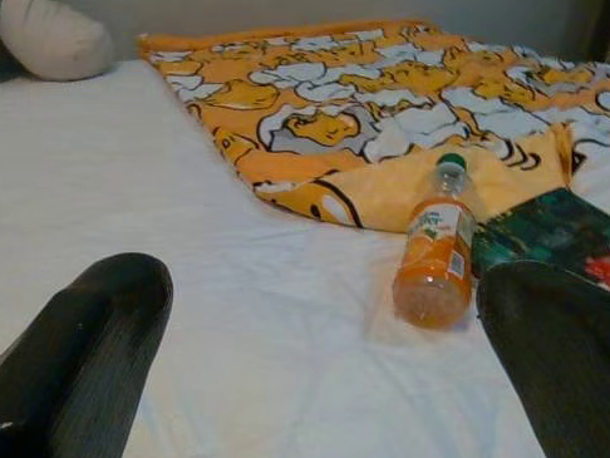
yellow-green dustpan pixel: No yellow-green dustpan in this image
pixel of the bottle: [437, 246]
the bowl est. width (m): Can't see any bowl
